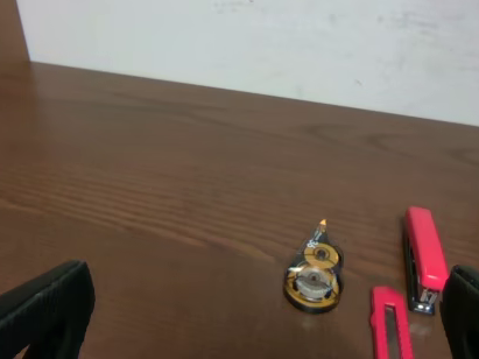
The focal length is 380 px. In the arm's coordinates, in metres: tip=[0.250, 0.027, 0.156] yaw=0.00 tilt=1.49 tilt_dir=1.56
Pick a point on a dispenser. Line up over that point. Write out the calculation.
Dispenser: at (312, 281)
Spot straight below the gripper: below the picture
Offset right in the picture ≈ 0.049 m
Offset up in the picture ≈ 0.136 m
Picture right, in the arm's axes = (cos(yaw), sin(yaw)) = (cos(0.00), sin(0.00)) = (1.000, 0.000)
Picture up, in the arm's axes = (-sin(yaw), cos(yaw)) = (0.000, 1.000)
Move = offset right × picture right + offset up × picture up = 0.049 × (1.000, 0.000) + 0.136 × (0.000, 1.000) = (0.049, 0.136) m
Goal = tip + move = (0.250, 0.027) + (0.049, 0.136) = (0.299, 0.163) m
Length of the move = √(0.049² + 0.136²) = 0.145 m
Lined up before the move (within 0.02 m)? 0.145 ≥ 0.02, so no
